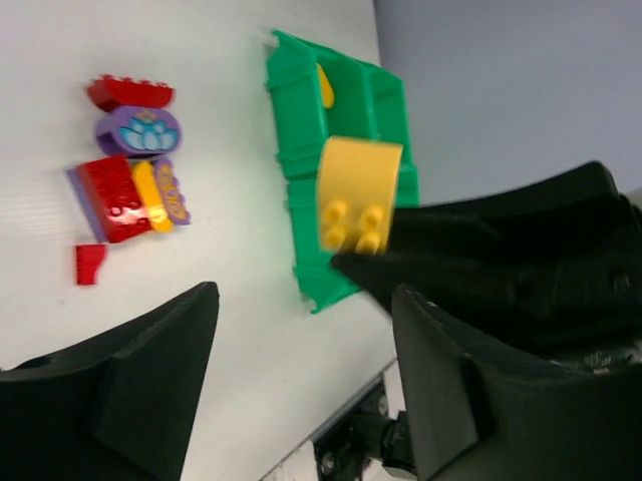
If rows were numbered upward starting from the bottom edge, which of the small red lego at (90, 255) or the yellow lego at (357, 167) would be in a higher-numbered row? the yellow lego
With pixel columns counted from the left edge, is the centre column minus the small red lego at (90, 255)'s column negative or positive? positive
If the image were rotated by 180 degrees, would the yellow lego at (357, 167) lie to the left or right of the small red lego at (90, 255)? left
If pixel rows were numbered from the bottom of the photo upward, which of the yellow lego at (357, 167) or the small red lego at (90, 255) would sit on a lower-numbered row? the small red lego
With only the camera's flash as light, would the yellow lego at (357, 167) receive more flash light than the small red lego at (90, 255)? yes
